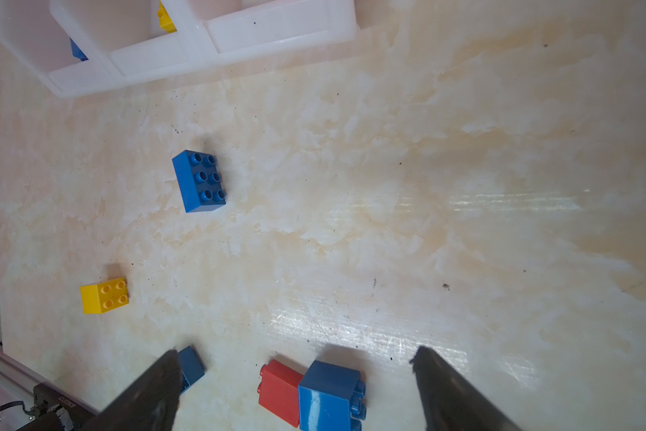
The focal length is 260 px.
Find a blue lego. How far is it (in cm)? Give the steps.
Pixel: (198, 178)
Endpoints: (191, 151), (207, 210)
Size in pixels = sqrt((207 - 191)^2 + (210 - 151)^2) = 61 px
Real size: about 5.1 cm
Depth = focal length * real size / size in pixels = 260 * 5.1 / 61 = 21.7 cm
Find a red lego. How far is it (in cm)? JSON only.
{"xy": [277, 389], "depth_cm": 21.8}
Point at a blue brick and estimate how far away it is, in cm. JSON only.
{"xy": [331, 388], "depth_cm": 18.7}
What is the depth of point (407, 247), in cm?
18.1
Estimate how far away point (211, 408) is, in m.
0.274
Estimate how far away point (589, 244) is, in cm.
14.1
